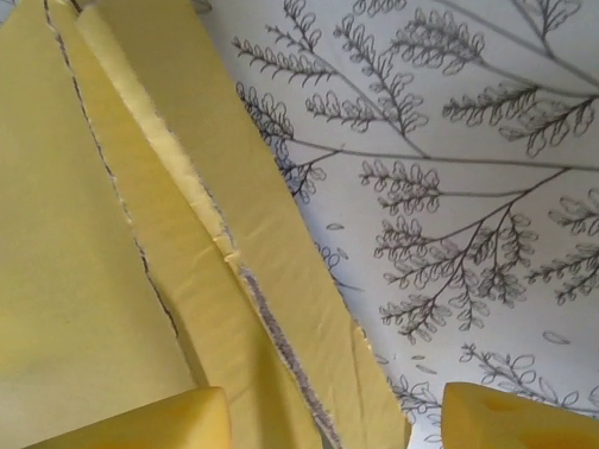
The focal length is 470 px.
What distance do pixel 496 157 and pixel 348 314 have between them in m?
0.06

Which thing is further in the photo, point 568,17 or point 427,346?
point 427,346

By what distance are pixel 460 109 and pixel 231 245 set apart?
0.05 m

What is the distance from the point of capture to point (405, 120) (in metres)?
0.10

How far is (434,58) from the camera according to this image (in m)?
0.09

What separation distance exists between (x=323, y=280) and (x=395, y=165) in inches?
1.40

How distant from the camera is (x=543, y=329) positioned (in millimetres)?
103

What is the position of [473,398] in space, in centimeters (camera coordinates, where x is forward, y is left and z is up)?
(7.8, -3.0, -3.0)

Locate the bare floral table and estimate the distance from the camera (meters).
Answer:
[540, 184], 0.088 meters

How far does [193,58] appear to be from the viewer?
9.8 centimetres

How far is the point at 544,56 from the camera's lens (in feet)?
0.25

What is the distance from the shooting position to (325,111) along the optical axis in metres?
0.10

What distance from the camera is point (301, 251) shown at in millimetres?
113

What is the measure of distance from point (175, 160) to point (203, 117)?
0.01 m

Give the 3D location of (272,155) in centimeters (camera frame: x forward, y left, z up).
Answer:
(11.8, 0.7, 1.7)

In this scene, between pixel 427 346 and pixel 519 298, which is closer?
pixel 519 298

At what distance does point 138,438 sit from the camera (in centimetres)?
7.2

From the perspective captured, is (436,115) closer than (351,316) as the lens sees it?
Yes
